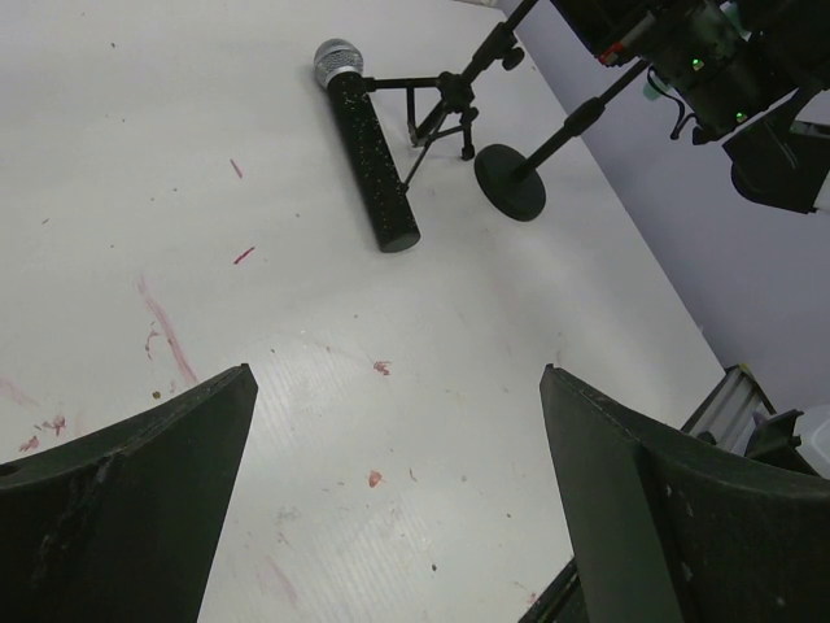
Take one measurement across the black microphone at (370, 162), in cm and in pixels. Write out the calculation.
Real size ≈ 22.6 cm
Opposite edges: (330, 41), (400, 250)
Size in the image = √((400 − 330)² + (250 − 41)²) = 220 px
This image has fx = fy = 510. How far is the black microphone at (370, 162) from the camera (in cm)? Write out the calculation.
Distance = focal length × real size / size in the image = 510 × 22.6 / 220 = 52.4 cm
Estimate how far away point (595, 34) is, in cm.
40.6
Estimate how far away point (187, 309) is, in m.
0.362
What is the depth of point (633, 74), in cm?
50.7
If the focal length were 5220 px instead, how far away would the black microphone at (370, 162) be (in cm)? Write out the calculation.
Distance = focal length × real size / size in the image = 5220 × 22.6 / 220 = 536.2 cm
